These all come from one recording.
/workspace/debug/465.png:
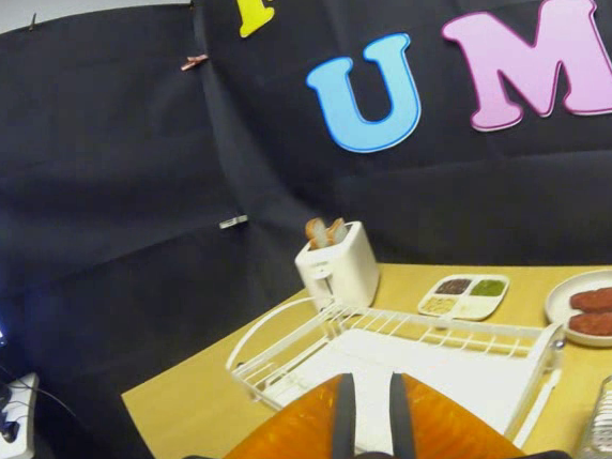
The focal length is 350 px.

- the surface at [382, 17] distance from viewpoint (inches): 27.6
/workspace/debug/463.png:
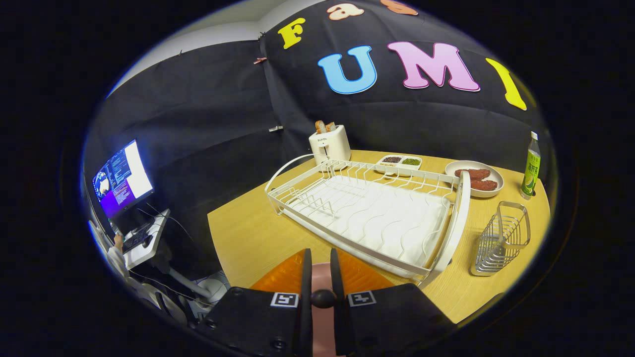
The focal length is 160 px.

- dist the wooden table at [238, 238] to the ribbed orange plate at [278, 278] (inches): 14.1
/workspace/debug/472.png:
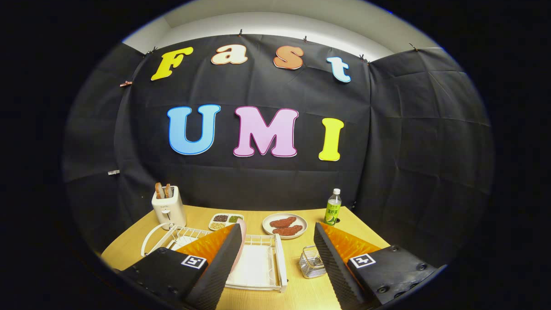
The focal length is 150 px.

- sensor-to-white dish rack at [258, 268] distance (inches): 12.8
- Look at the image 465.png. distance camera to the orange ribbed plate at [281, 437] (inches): 3.6
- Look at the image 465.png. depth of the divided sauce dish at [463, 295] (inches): 23.5
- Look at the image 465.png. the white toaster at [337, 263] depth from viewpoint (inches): 26.3
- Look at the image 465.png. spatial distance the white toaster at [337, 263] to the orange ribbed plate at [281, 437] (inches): 22.9
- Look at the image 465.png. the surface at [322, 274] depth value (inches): 26.5
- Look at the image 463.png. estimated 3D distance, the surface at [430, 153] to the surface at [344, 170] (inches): 16.2
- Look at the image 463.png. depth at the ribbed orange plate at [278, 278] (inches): 3.6
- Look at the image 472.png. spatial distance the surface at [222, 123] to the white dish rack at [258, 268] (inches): 30.2
